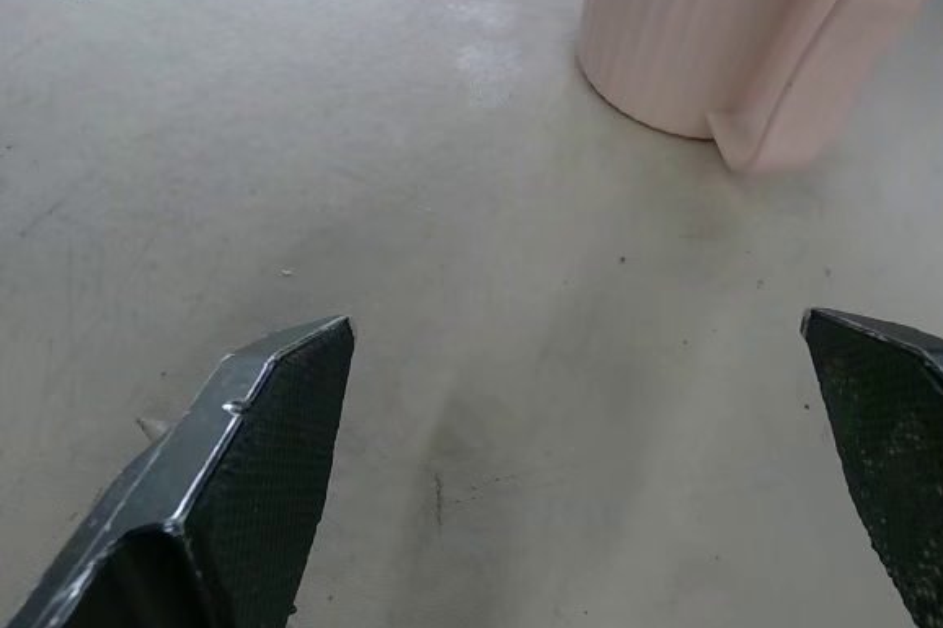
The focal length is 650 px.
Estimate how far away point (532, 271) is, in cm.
15.6
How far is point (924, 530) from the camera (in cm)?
7.2
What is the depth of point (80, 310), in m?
0.142
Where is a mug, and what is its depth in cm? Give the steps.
Pixel: (718, 20)
Endpoints: (581, 22), (906, 22)
Apparent size = 906 - 581 = 325 px
Physical size ≈ 8.7 cm
Depth = focal length * physical size / apparent size = 650 * 8.7 / 325 = 17.4 cm
